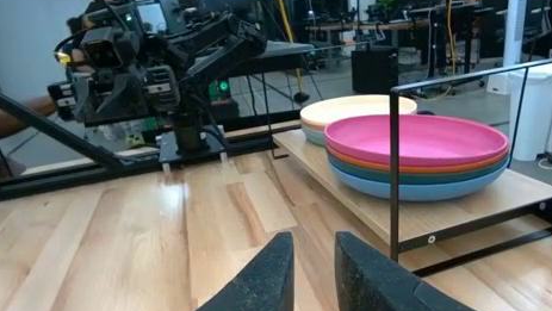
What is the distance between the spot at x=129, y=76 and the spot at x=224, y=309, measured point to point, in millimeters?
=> 529
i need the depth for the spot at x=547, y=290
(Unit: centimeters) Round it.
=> 31
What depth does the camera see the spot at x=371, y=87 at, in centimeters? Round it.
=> 439
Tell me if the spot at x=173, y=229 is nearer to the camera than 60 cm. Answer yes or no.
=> Yes.
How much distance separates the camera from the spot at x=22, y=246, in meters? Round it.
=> 0.50
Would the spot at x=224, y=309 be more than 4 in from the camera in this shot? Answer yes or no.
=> No.
